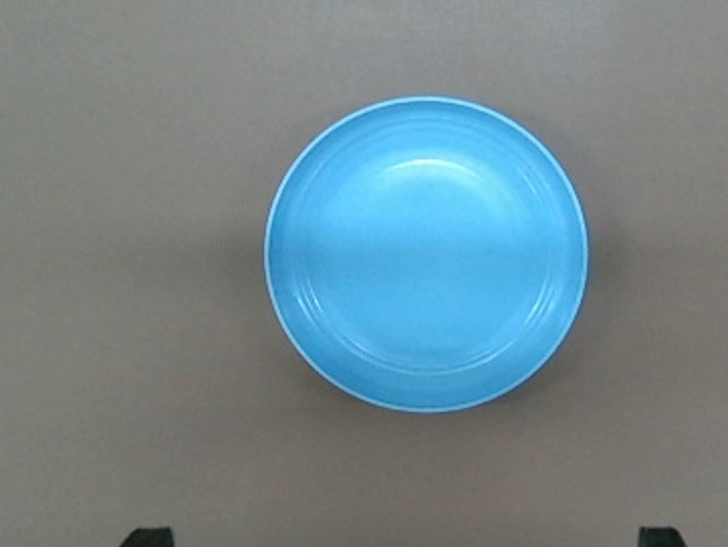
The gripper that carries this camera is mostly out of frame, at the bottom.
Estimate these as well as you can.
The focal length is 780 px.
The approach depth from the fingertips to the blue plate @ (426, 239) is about 0.337 meters.
